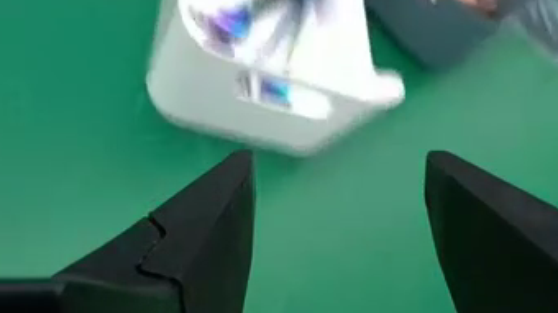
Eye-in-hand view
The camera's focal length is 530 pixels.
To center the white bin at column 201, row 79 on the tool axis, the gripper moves 5.9 centimetres to the left and 3.8 centimetres down.
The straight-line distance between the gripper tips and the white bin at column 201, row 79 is 18.0 centimetres.
